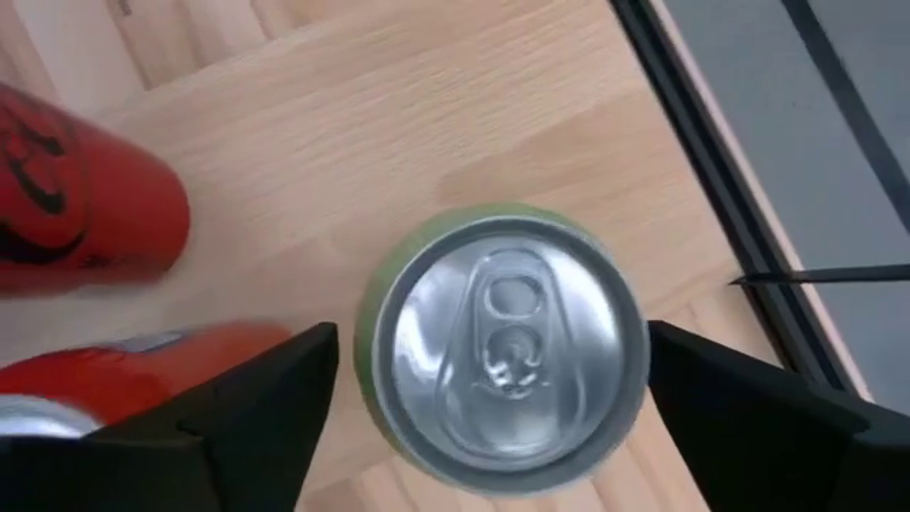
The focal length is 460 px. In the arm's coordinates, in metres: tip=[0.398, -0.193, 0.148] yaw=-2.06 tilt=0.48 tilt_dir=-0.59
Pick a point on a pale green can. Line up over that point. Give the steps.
Pale green can: at (498, 349)
Going straight down, the gripper lands at: (496, 338)
Error right in the image ≈ -0.003 m
Error up in the image ≈ -0.001 m
Image right, in the arm's axes = (cos(yaw), sin(yaw)) = (cos(-2.06), sin(-2.06)) = (-0.470, -0.883)
Image up, in the arm's axes = (-sin(yaw), cos(yaw)) = (0.883, -0.470)
Move = error right · image right + error up · image up = -0.003 · (-0.470, -0.883) + (-0.001) · (0.883, -0.470) = (0.001, 0.003) m
New position = tip + move = (0.398, -0.193) + (0.001, 0.003) = (0.399, -0.190) m
Length of the move = √(0.001² + 0.003²) = 0.003 m
Lined up to begin with (within 0.02 m)? 0.003 < 0.02, so yes
